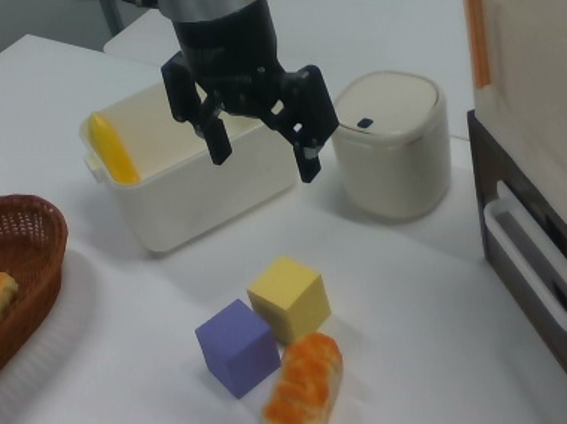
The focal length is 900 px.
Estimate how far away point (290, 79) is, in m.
0.687
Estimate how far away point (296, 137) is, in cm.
71.0
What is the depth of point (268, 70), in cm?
69.1
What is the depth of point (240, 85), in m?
0.711
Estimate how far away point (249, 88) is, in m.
0.708
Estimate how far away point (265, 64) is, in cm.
68.8
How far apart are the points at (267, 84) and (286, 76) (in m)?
0.016
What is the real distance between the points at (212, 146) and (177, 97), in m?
0.054
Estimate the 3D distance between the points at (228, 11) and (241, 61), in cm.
4.7
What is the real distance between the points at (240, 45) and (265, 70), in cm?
3.4
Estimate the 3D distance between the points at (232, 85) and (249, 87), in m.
0.016
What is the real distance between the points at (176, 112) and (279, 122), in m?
0.110
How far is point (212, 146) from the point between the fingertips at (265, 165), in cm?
4.9
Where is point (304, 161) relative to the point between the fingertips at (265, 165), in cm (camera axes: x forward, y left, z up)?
-4.5, -3.1, 0.8
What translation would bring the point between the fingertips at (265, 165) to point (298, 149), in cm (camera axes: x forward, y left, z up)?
-5.2, -2.5, 1.8
